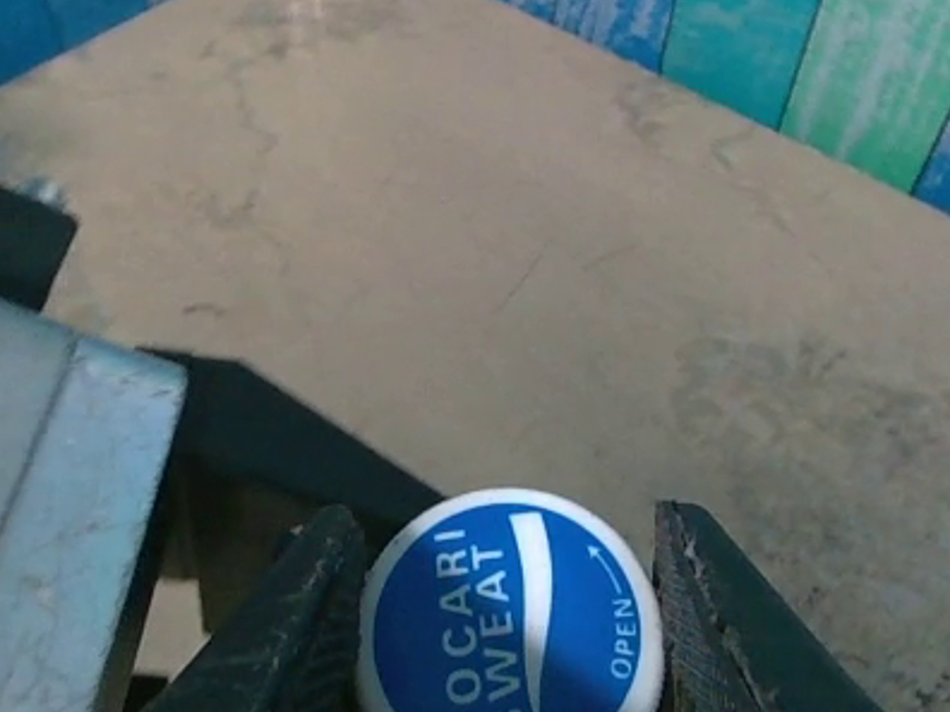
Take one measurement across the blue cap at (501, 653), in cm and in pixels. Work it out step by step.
Actual size ~ 2.1 cm
Edges: (358, 653), (663, 653)
Size in pixels = 663 - 358 = 305 px
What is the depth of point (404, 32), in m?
0.679
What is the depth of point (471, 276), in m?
0.517
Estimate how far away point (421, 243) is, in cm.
53.4
